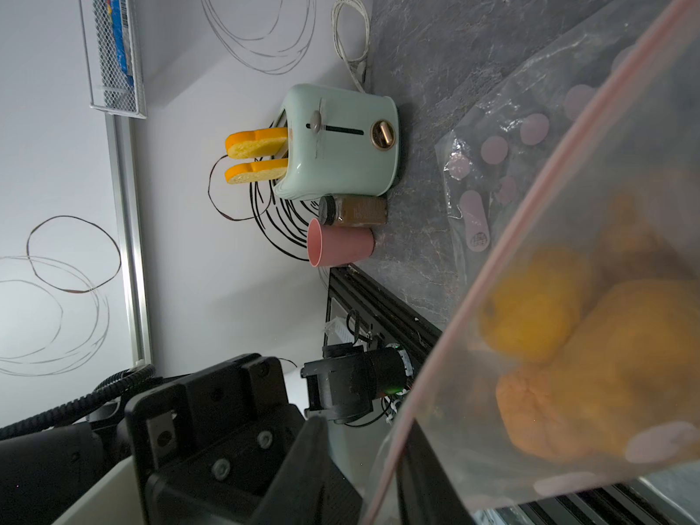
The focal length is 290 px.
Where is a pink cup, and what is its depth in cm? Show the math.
Pixel: (338, 245)
Edges: (307, 242), (374, 242)
Size in pixels = 374 − 307 = 67 px
Real size ≈ 11.7 cm
Depth = focal length × real size ÷ size in pixels = 290 × 11.7 ÷ 67 = 50.6 cm
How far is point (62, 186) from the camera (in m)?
0.449
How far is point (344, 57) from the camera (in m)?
0.538
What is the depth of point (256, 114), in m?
0.541
